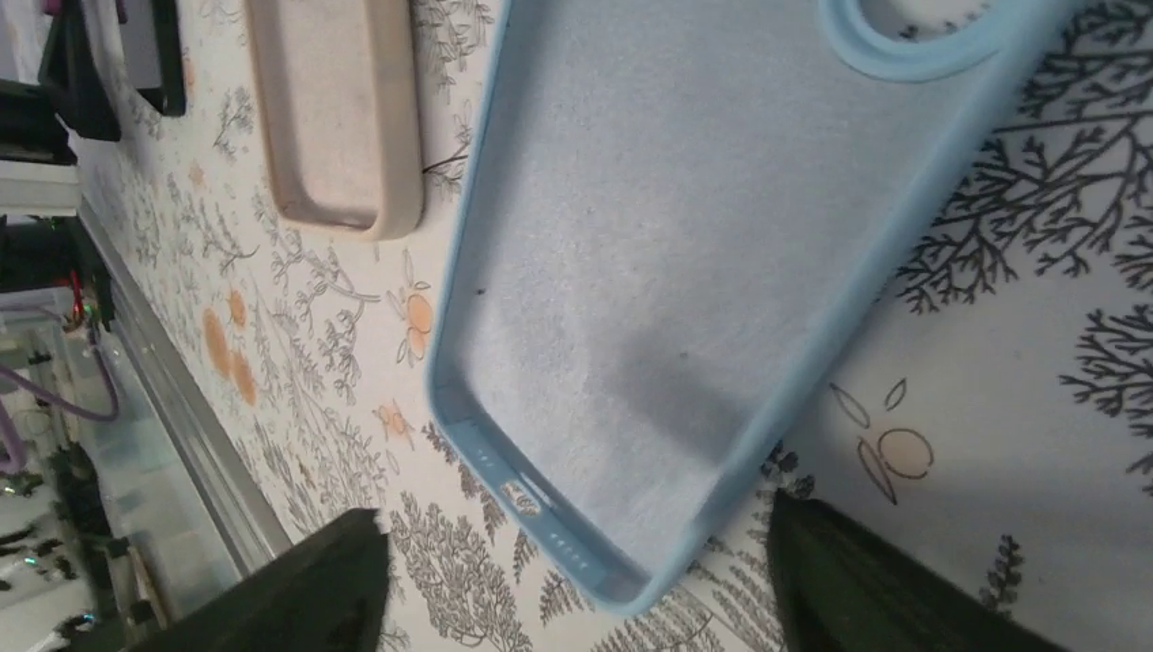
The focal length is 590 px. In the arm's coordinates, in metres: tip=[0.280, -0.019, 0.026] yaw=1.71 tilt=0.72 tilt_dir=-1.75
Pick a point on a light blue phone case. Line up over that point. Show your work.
Light blue phone case: pixel (726, 143)
Going straight down, the gripper lands at: (672, 483)
Gap right in the image ≈ 0.011 m
Gap up in the image ≈ 0.062 m
Image right, in the arm's axes = (cos(yaw), sin(yaw)) = (cos(1.71), sin(1.71)) = (-0.139, 0.990)
Image up, in the arm's axes = (-sin(yaw), cos(yaw)) = (-0.990, -0.139)
Move = gap right × image right + gap up × image up = 0.011 × (-0.139, 0.990) + 0.062 × (-0.990, -0.139) = (-0.063, 0.002) m
Target = tip + move = (0.280, -0.019) + (-0.063, 0.002) = (0.217, -0.017) m
Length of the move = √((-0.063)² + 0.002²) = 0.063 m
Already lined up (within 0.02 m)? 0.063 ≥ 0.02, so no
